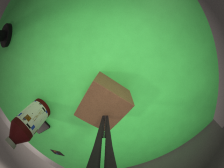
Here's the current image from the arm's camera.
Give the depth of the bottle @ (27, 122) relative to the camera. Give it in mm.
133 mm from the camera.
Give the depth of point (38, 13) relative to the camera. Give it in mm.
127 mm from the camera.
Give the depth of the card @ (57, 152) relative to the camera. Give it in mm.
345 mm from the camera.
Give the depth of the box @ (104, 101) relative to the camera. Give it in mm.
137 mm from the camera.
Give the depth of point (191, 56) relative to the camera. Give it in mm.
158 mm from the camera.
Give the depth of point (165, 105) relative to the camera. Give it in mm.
207 mm from the camera.
